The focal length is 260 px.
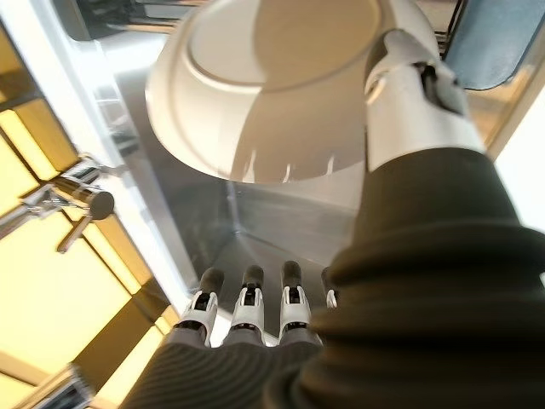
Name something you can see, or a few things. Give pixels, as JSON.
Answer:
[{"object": "plate", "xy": [272, 82]}]

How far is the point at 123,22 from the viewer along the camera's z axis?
0.290 metres

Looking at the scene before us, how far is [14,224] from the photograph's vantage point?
318mm

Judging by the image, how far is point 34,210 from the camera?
0.332 meters
